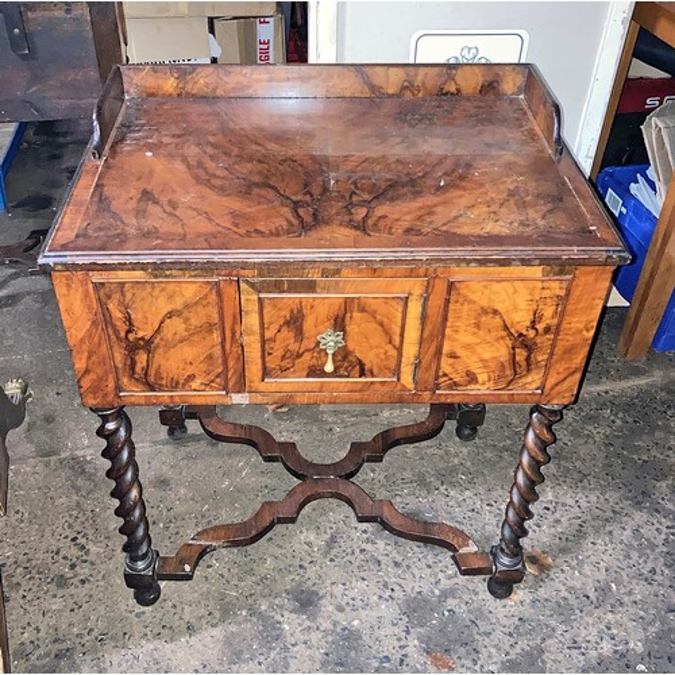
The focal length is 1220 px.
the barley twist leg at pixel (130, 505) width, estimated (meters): 0.05
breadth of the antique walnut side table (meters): 0.78
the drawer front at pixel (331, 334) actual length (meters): 0.24
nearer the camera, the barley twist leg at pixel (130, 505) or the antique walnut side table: antique walnut side table
